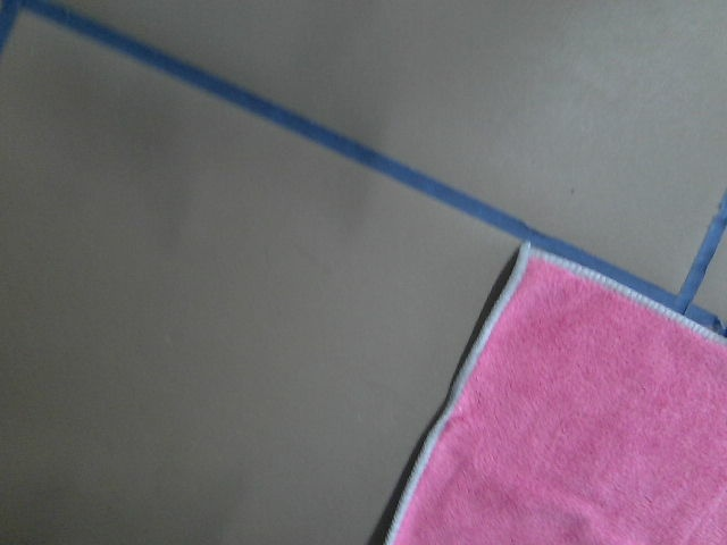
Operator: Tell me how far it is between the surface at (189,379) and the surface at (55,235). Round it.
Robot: 10cm
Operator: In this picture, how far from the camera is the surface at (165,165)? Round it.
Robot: 27cm
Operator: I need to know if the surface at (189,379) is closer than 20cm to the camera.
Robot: Nope
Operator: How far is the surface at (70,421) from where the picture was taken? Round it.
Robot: 28cm
